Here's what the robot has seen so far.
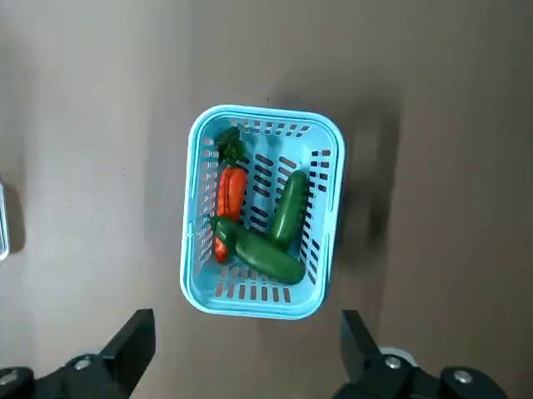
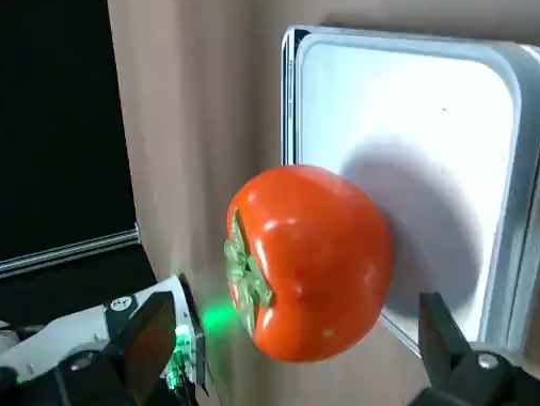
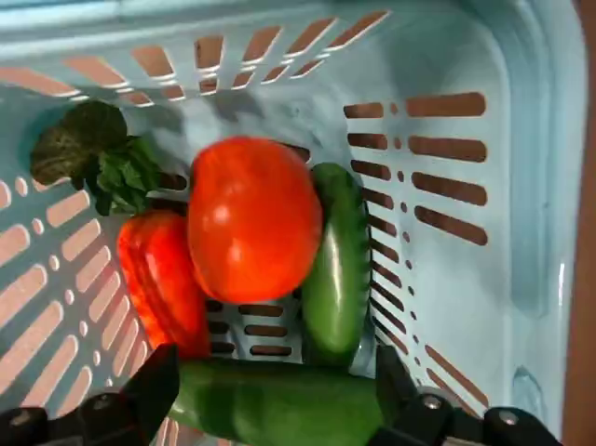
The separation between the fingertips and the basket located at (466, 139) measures 11.4 centimetres.
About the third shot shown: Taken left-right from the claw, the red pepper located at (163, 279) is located 6.6 centimetres left.
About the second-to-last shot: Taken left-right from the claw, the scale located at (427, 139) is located 5.2 centimetres right.
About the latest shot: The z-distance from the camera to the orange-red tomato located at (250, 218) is 16.6 centimetres.
